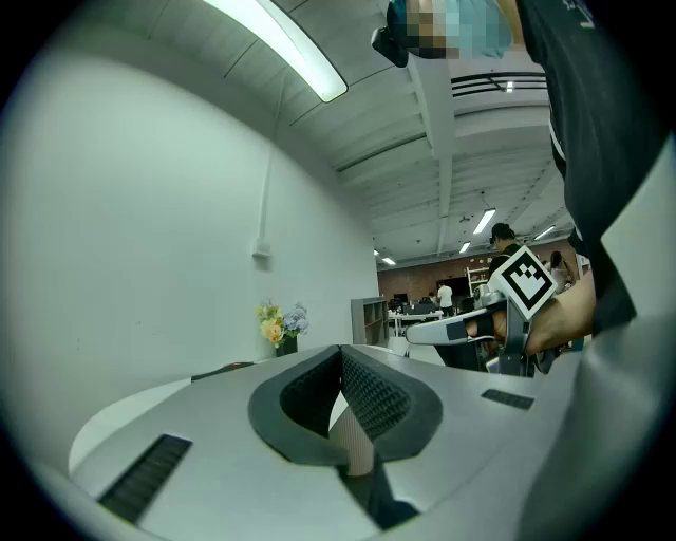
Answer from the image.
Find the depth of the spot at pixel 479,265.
386.3 centimetres.
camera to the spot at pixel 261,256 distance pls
85.6 centimetres.
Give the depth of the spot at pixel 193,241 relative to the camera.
55.6 centimetres.
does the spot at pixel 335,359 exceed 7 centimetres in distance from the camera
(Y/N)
Y.
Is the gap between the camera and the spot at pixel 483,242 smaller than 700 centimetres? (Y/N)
Y.
